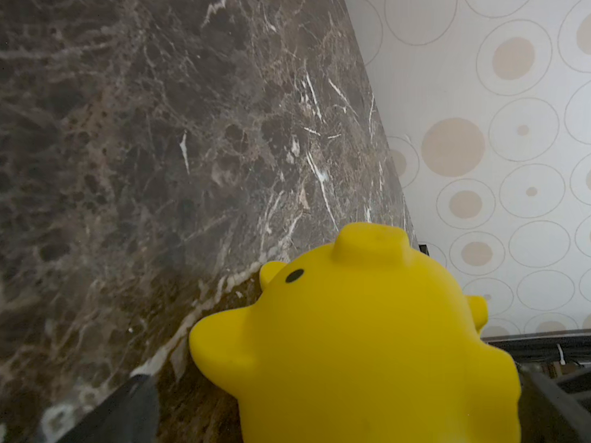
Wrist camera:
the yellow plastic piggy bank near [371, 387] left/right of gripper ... right
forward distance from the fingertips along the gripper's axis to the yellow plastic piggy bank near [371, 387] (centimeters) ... 0.8
